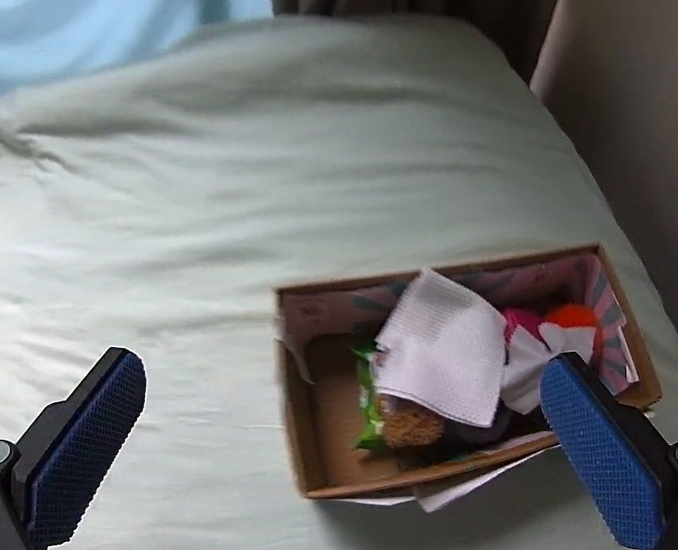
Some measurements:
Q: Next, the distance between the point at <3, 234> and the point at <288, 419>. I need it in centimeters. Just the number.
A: 46.5
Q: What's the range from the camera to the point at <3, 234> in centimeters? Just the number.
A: 50.7
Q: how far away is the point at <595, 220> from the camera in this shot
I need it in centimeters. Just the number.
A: 53.8
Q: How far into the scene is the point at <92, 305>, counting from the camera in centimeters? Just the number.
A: 47.4
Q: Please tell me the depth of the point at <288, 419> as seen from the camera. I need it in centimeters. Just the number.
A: 33.7
